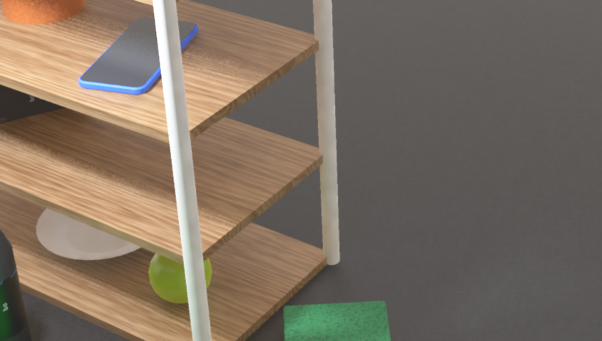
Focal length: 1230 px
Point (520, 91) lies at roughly 1.82 meters from the camera.
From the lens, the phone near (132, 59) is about 1.29 meters away.
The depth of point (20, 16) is 1.39 meters.
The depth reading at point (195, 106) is 1.21 meters.
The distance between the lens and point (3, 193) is 1.63 meters.
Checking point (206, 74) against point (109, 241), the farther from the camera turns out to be point (109, 241).
